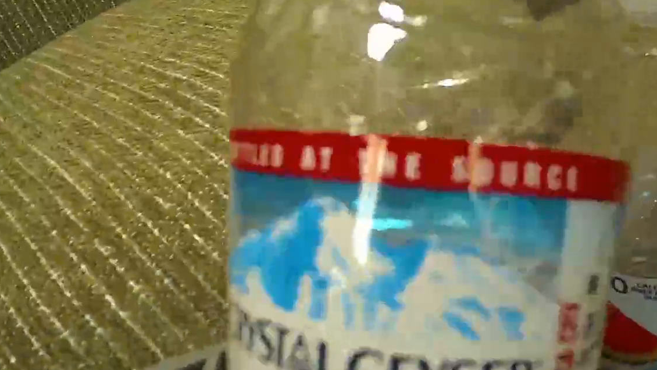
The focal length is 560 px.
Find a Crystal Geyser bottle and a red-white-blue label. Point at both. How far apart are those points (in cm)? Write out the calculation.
Crystal Geyser bottle: pixel (429, 181), depth ≈ 6.9 cm
Red-white-blue label: pixel (418, 285), depth ≈ 6.9 cm
Offset across the image ≈ 1.3 cm
Depth offset = 6.9 - 6.9 = 0.0 cm
Total distance = √(offset across the image² + depth offset²) = √(1.3² + 0.0²) = 1.3 cm
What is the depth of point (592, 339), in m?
0.08
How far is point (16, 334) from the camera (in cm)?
15.0
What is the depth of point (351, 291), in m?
0.07
